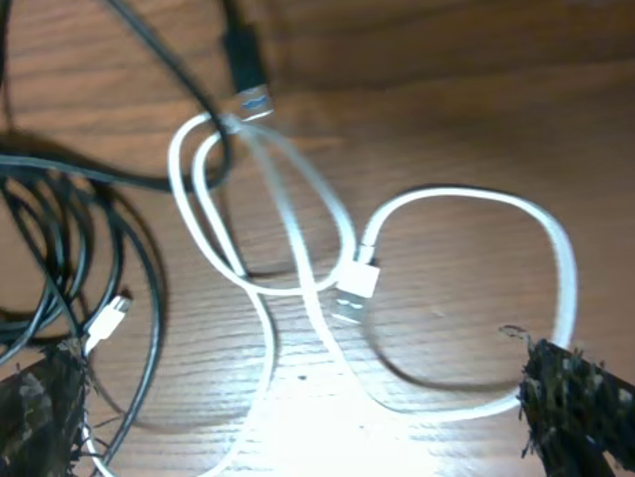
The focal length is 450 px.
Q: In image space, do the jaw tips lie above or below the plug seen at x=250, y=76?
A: below
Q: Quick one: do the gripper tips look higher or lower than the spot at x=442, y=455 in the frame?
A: higher
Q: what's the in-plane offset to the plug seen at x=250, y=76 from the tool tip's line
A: 0.8 in left; 1.9 in up
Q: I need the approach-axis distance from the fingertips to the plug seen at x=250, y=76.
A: ~5.6 in
